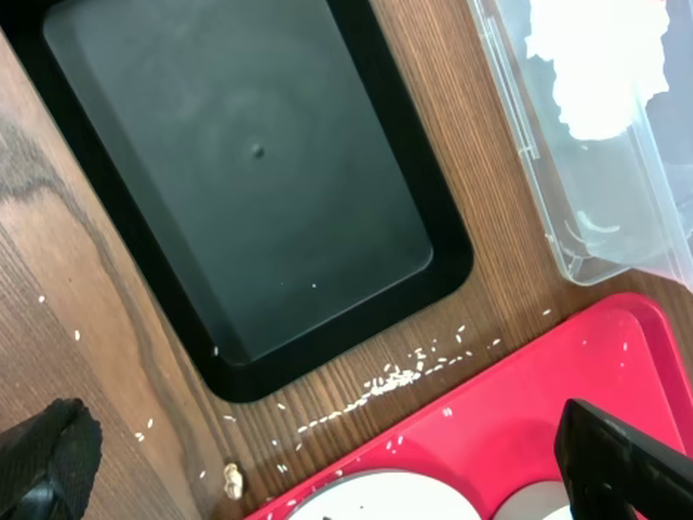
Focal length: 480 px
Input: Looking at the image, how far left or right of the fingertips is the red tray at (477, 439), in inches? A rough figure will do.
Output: right by 5 inches
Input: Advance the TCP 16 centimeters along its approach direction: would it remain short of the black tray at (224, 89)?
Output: yep
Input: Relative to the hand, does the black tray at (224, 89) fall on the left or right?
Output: left
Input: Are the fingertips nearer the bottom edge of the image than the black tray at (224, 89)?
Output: yep
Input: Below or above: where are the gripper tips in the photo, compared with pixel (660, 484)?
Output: above
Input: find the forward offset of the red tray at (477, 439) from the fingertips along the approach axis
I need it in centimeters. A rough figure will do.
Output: 20 centimeters
